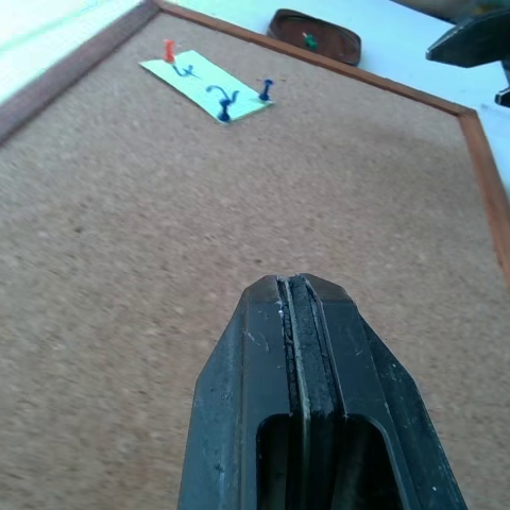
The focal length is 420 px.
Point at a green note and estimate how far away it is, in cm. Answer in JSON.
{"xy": [201, 77], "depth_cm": 28.5}
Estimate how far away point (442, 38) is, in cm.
25.6
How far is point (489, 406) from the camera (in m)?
0.17
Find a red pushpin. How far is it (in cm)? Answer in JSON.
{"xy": [168, 41], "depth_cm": 30.4}
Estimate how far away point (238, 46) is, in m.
0.33
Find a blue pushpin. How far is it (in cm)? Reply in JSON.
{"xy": [267, 82], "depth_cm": 28.3}
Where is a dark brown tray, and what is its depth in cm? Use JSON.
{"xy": [338, 43], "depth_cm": 40.4}
